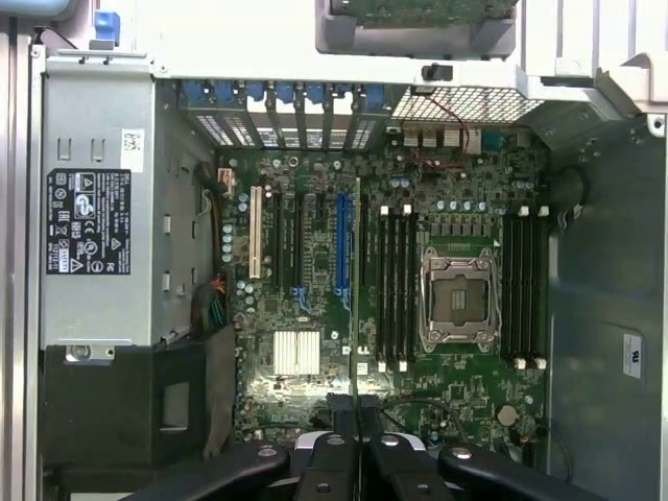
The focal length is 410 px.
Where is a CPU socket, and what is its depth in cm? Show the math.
Position in the image: (457, 286)
Opposite edges: (459, 257), (459, 342)
Span in the image = 342 - 257 = 85 px
True span ~ 8.4 cm
Depth = focal length * true span / span in the image = 410 * 8.4 / 85 = 40.5 cm
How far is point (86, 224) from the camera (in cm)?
24.7
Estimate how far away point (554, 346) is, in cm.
39.9
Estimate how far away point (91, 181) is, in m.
0.247
